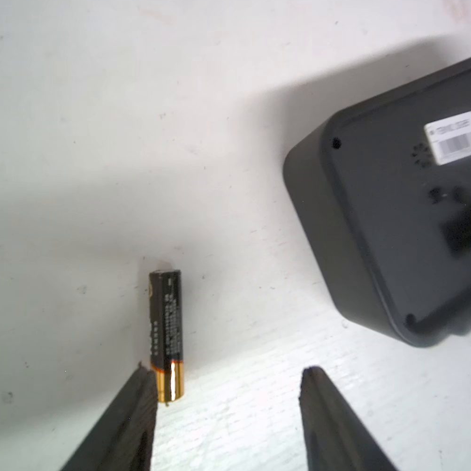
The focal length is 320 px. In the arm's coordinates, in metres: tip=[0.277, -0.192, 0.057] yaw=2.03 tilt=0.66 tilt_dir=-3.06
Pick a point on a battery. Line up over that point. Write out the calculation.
Battery: at (167, 335)
Going straight down, the gripper lands at: (200, 335)
Offset right in the picture ≈ -0.016 m
Offset up in the picture ≈ 0.004 m
Picture right, in the arm's axes = (cos(yaw), sin(yaw)) = (cos(2.03), sin(2.03)) = (-0.443, 0.896)
Picture up, in the arm's axes = (-sin(yaw), cos(yaw)) = (-0.896, -0.443)
Move = offset right × picture right + offset up × picture up = -0.016 × (-0.443, 0.896) + 0.004 × (-0.896, -0.443) = (0.004, -0.016) m
New position = tip + move = (0.277, -0.192) + (0.004, -0.016) = (0.281, -0.208) m
Length of the move = √(0.004² + (-0.016)²) = 0.016 m
Already lined up (within 0.02 m)? 0.016 < 0.02, so yes
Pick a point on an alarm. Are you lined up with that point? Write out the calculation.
Alarm: at (444, 198)
Going straight down, the gripper lands at: (200, 335)
Offset right in the picture ≈ 0.106 m
Offset up in the picture ≈ 0.058 m
Picture right, in the arm's axes = (cos(yaw), sin(yaw)) = (cos(2.03), sin(2.03)) = (-0.443, 0.896)
Picture up, in the arm's axes = (-sin(yaw), cos(yaw)) = (-0.896, -0.443)
Move = offset right × picture right + offset up × picture up = 0.106 × (-0.443, 0.896) + 0.058 × (-0.896, -0.443) = (-0.099, 0.069) m
New position = tip + move = (0.277, -0.192) + (-0.099, 0.069) = (0.178, -0.123) m
Length of the move = √((-0.099)² + 0.069²) = 0.121 m
Lined up (within 0.02 m)? 0.121 ≥ 0.02, so no
